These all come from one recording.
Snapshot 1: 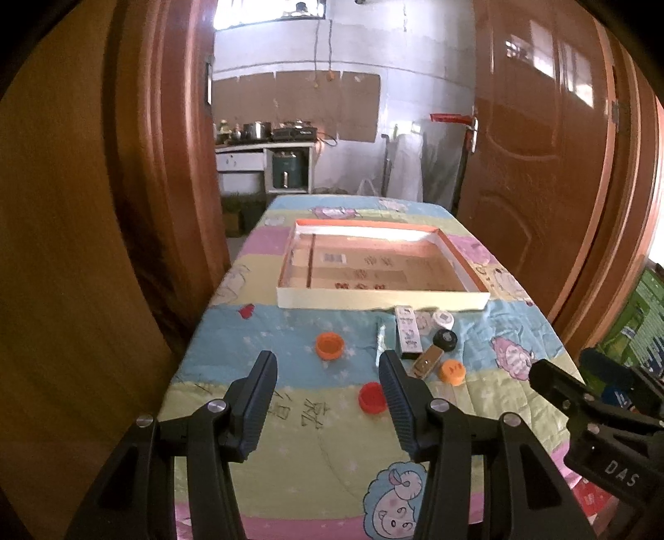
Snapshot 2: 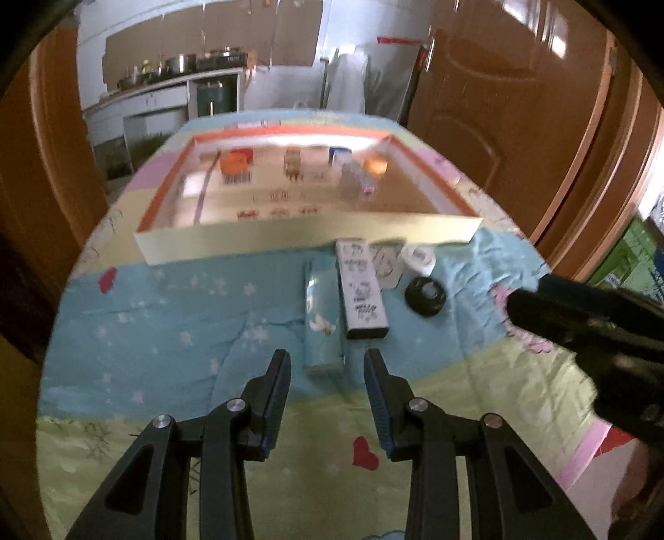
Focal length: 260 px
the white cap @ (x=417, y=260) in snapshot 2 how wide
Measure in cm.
Roughly 2.9 centimeters.
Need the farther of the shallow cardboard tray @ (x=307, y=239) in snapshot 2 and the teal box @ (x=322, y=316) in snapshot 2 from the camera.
The shallow cardboard tray, I'd say.
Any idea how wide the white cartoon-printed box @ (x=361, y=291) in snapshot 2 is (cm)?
Something like 2.6 centimeters.
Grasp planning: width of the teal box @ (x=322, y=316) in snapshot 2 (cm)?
Probably around 2.1 centimeters.
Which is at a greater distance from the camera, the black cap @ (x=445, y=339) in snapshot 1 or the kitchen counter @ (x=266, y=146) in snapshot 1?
That's the kitchen counter.
